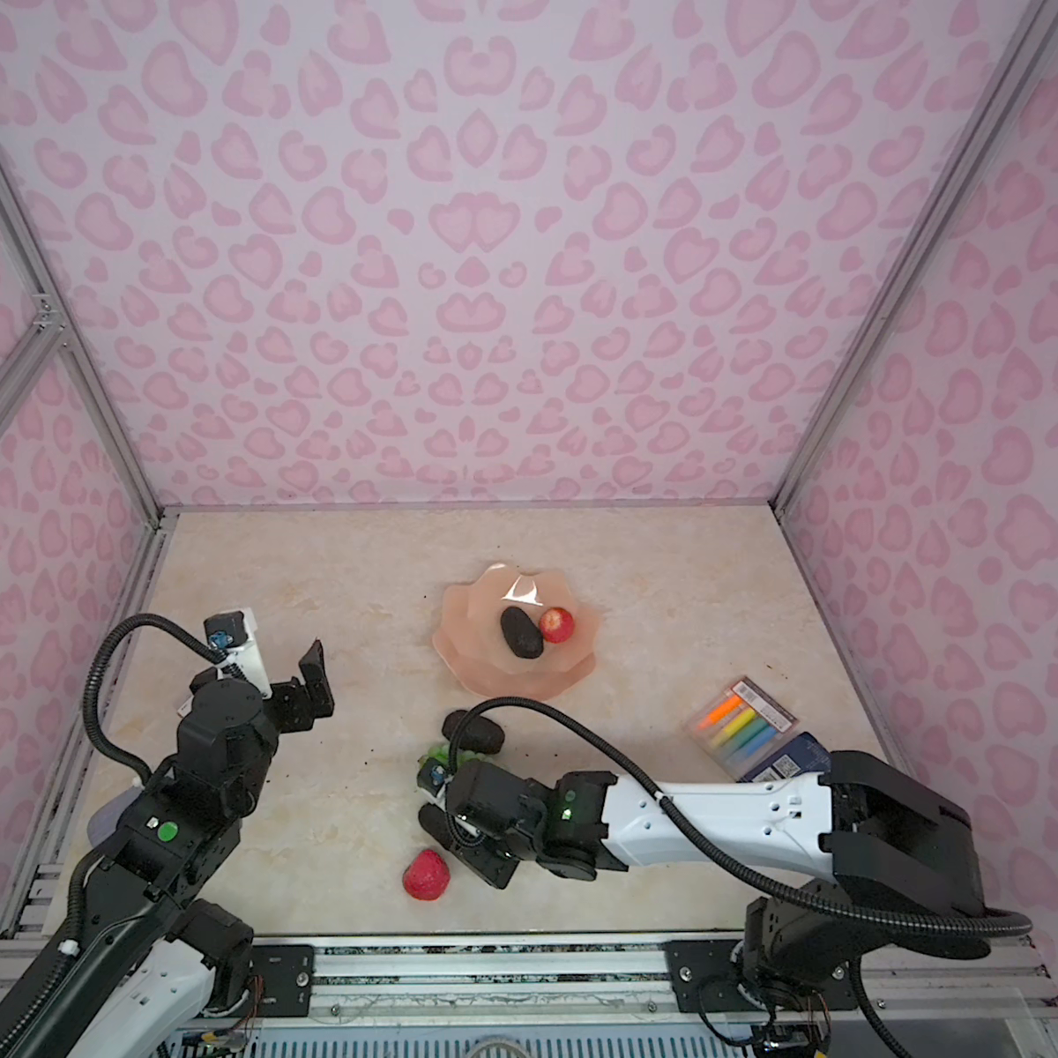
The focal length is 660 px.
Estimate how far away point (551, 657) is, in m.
1.011
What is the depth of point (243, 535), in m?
1.200
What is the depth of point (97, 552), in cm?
110.7
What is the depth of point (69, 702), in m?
1.011
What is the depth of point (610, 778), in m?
0.588
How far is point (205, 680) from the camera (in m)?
0.676
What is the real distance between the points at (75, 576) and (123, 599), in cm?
13.6
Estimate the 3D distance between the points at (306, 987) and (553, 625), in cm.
55.9
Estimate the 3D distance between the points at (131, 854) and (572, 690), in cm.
60.7
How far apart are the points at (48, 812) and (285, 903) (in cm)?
38.4
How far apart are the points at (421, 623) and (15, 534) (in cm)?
59.3
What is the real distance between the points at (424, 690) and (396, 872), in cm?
25.9
